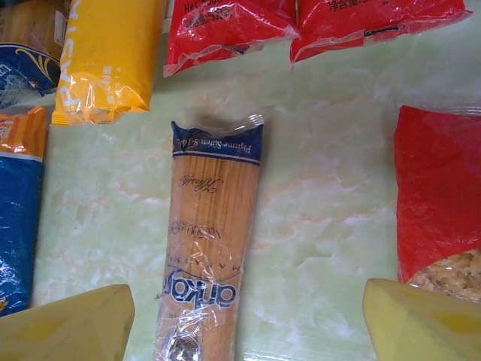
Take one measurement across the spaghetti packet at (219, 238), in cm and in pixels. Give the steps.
Real size: about 6.2 cm
Endpoints: (168, 234), (247, 241)
Size in the image = sqrt((247 - 168)^2 + (241 - 234)^2) = 79 px
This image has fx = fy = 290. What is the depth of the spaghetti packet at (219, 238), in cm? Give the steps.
Depth = focal length * real size / size in the image = 290 * 6.2 / 79 = 22.8 cm
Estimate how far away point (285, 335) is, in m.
0.22
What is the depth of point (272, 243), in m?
0.23
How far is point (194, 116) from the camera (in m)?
0.27
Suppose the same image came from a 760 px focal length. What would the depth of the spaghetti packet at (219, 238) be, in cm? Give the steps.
Depth = focal length * real size / size in the image = 760 * 6.2 / 79 = 59.6 cm
